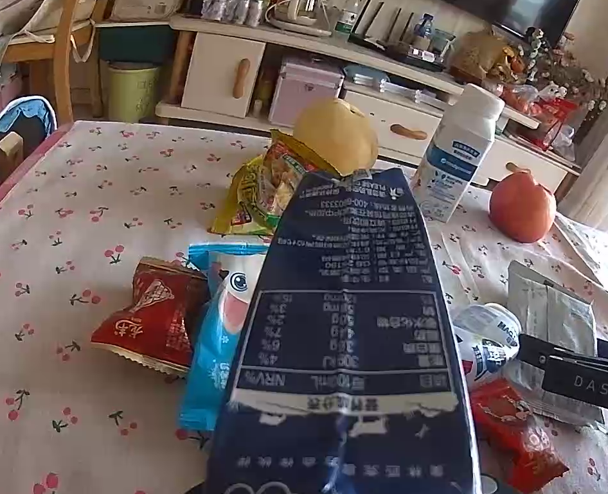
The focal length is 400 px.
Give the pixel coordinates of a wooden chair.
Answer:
(57, 20)

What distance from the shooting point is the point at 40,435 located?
0.442 ft

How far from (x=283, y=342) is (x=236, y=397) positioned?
17 mm

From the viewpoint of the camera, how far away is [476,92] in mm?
312

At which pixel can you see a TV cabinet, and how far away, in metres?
(394, 119), 1.393 metres

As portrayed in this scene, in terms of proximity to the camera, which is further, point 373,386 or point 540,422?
point 540,422

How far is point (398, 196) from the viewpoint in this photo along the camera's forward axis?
131 millimetres

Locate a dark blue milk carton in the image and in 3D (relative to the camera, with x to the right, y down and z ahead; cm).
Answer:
[346,381], at (0.8, 2.7, 7.6)

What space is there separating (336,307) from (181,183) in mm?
261

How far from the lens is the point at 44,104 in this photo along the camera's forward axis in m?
0.419

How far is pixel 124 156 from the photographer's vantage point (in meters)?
0.339

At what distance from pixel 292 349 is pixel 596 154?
1.984 m

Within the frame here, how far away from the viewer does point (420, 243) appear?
0.108m

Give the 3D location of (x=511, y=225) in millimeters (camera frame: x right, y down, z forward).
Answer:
(222, -30, 385)

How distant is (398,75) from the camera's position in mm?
1335

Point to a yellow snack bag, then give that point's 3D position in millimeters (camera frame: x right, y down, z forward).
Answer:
(262, 193), at (-29, -37, 272)

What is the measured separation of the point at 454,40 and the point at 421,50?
0.262 metres

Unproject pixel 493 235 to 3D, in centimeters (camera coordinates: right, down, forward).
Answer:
(20.0, -1.7, 38.8)

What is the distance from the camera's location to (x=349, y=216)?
12.3cm

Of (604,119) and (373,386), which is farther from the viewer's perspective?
(604,119)

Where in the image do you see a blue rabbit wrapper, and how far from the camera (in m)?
(216, 342), 0.172 m

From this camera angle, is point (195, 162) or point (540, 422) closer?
point (540, 422)
